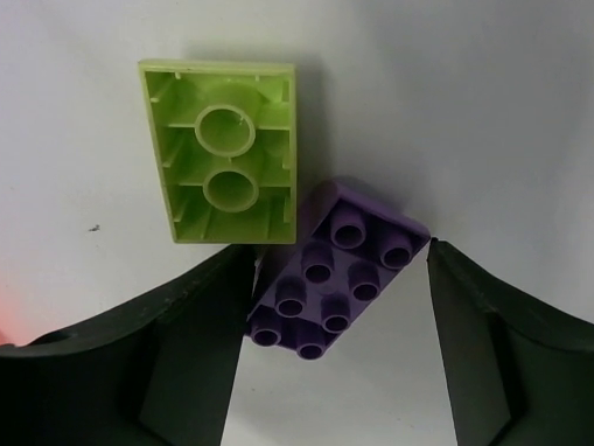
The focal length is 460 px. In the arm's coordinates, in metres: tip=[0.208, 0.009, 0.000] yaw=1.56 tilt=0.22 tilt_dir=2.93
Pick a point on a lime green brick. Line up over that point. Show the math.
Lime green brick: pixel (222, 118)
Where the gripper would land: (339, 251)
Gap right in the image ≈ -0.027 m
Gap up in the image ≈ 0.054 m
Image right, in the arm's axes = (cos(yaw), sin(yaw)) = (cos(1.56), sin(1.56)) = (0.011, 1.000)
Image up, in the arm's axes = (-sin(yaw), cos(yaw)) = (-1.000, 0.011)
Move = gap right × image right + gap up × image up = -0.027 × (0.011, 1.000) + 0.054 × (-1.000, 0.011) = (-0.054, -0.026) m
Target = tip + move = (0.208, 0.009) + (-0.054, -0.026) = (0.154, -0.017) m
Length of the move = √((-0.054)² + (-0.026)²) = 0.060 m
Lined up before the move (within 0.02 m)? 0.060 ≥ 0.02, so no
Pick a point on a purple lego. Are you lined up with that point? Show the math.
Purple lego: pixel (318, 281)
Where the gripper would land: (339, 251)
Gap right in the image ≈ -0.006 m
Gap up in the image ≈ 0.008 m, after correcting for the viewing angle (in raw pixels, the point is below the landing spot)
Image right, in the arm's axes = (cos(yaw), sin(yaw)) = (cos(1.56), sin(1.56)) = (0.011, 1.000)
Image up, in the arm's axes = (-sin(yaw), cos(yaw)) = (-1.000, 0.011)
Move = gap right × image right + gap up × image up = -0.006 × (0.011, 1.000) + 0.008 × (-1.000, 0.011) = (-0.008, -0.006) m
Target = tip + move = (0.208, 0.009) + (-0.008, -0.006) = (0.200, 0.003) m
Length of the move = √((-0.008)² + (-0.006)²) = 0.010 m
Lined up (within 0.02 m)? 0.010 < 0.02, so yes
